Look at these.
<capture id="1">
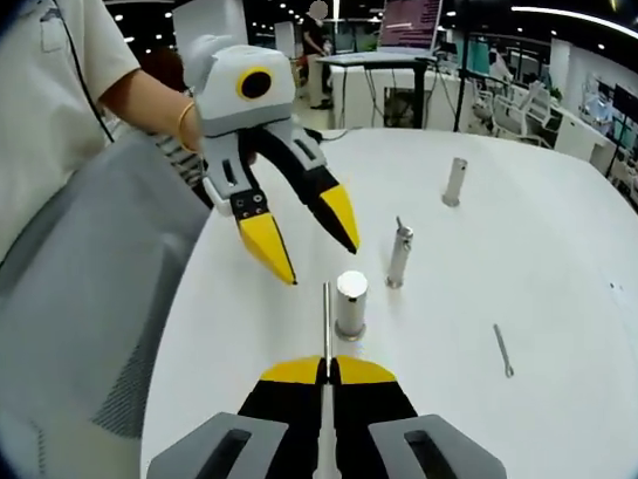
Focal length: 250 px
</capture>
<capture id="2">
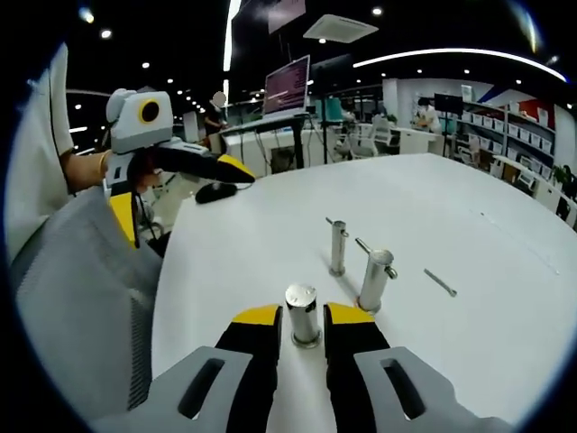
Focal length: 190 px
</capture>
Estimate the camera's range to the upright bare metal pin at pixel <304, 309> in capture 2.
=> Approximately 10.6 centimeters.
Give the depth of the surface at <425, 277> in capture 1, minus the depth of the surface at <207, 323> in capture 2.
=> 6.9 centimeters.
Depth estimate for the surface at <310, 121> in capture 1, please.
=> Approximately 291.9 centimeters.
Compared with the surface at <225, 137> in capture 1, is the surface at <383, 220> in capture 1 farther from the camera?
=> Yep.
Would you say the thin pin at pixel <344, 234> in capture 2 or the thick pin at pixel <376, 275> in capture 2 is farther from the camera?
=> The thin pin.
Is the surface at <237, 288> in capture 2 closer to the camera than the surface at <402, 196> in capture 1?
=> Yep.
